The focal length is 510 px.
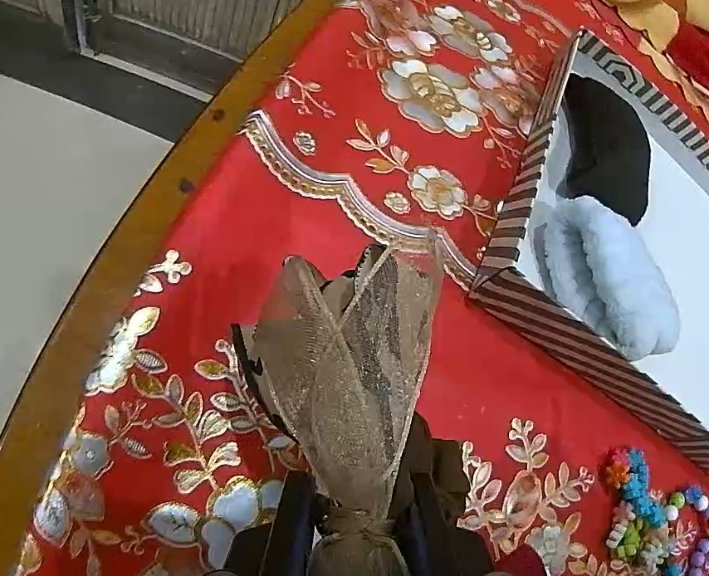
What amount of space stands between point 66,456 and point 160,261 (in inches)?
3.01

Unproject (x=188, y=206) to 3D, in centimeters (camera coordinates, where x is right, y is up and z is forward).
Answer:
(-6.3, 3.3, 18.7)

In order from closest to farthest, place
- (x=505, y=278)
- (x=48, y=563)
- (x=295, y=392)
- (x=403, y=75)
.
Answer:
(x=295, y=392) < (x=48, y=563) < (x=505, y=278) < (x=403, y=75)

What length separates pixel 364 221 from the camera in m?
0.223

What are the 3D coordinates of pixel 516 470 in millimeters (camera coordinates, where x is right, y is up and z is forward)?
(72, -78, 207)

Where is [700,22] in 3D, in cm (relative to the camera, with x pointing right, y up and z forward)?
(38.4, 32.2, 42.7)

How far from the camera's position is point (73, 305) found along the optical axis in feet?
0.563

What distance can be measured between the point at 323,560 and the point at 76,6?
1330 millimetres

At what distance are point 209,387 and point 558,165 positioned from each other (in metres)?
0.227

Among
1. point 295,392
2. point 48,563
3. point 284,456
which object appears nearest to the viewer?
point 295,392

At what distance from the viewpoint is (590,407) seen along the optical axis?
231 mm

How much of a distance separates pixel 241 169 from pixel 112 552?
6.00 inches

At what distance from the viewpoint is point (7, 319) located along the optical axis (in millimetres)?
885

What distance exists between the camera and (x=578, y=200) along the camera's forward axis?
0.224m

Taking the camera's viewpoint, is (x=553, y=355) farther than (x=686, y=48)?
No

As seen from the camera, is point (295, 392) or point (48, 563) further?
point (48, 563)

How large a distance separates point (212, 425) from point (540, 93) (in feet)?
0.927

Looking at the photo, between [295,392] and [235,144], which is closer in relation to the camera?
[295,392]

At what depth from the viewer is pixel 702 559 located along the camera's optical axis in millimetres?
218

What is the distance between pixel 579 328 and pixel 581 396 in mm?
51

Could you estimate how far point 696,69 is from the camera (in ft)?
1.356

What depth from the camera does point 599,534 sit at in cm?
21.0

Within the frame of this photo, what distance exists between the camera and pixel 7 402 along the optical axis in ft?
2.726
